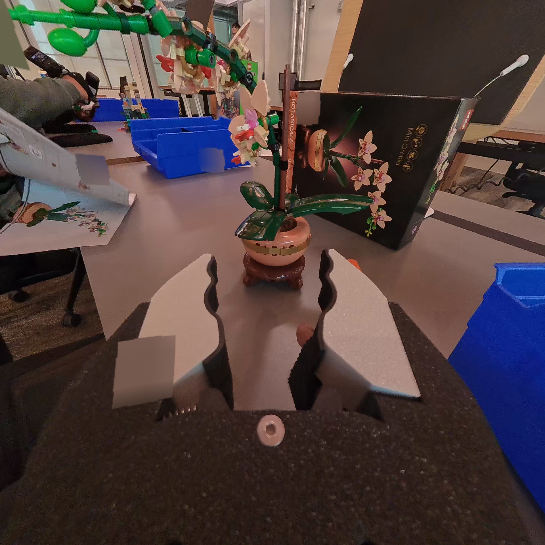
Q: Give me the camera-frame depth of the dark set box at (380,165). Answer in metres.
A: Approx. 0.321 metres
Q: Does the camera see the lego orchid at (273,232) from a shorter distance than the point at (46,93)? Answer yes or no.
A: Yes
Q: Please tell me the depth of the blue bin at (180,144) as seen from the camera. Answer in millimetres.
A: Approx. 548 millimetres
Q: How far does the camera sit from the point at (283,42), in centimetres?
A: Approx. 476.7 centimetres
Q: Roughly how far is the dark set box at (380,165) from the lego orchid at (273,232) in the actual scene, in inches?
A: Approx. 9.2 inches
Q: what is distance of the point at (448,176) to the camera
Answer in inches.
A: Approx. 86.7 inches
